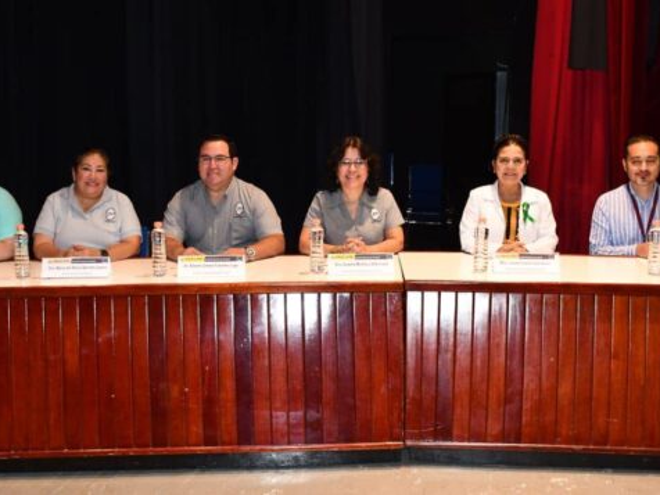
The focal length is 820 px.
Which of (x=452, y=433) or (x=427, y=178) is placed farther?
(x=427, y=178)

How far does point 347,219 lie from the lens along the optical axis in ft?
11.2

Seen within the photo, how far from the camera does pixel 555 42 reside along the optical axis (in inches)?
146

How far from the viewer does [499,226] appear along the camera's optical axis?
3.35 meters

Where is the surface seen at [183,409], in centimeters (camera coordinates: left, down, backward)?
(45, 50, -252)

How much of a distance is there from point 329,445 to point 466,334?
550 mm

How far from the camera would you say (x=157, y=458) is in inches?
101

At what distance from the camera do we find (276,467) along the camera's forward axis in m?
2.59

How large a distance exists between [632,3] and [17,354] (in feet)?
9.98

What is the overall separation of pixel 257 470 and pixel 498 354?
0.84 metres

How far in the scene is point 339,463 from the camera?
2.61m

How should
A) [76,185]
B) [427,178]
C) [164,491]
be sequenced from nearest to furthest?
1. [164,491]
2. [76,185]
3. [427,178]

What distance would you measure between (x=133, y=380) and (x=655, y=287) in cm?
160

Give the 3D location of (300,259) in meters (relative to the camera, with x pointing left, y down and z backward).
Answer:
(0.11, 0.05, -3.02)

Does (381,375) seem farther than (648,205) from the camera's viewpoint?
No

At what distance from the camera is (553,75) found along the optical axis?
3731 mm

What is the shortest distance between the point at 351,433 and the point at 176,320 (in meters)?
0.64

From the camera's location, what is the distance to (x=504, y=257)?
262cm

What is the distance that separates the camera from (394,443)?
8.37 feet

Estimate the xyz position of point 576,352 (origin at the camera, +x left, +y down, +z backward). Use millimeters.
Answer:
(-755, 323, -2484)

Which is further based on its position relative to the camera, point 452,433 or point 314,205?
point 314,205

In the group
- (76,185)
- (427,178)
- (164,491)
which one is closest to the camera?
(164,491)

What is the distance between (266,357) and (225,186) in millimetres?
1078
